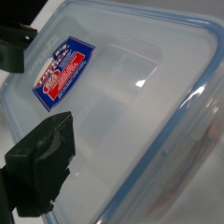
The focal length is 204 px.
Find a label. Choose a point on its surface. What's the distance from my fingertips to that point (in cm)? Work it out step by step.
Where the fingertips would meet: pixel (153, 123), depth ≈ 11.2 cm
Label: pixel (61, 71), depth ≈ 14.2 cm
Forward = object depth - fingertip depth = 14.2 - 11.2 = 3.0 cm
Right of the fingertips ≈ -6.2 cm
Down from the fingertips ≈ -3.5 cm
Straight-line distance = sqrt(forward^2 + right^2 + down^2) = sqrt(3.0^2 + (-6.2)^2 + (-3.5)^2) = 7.7 cm
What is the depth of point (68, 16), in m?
0.174
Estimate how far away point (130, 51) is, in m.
0.111
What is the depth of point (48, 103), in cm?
13.6
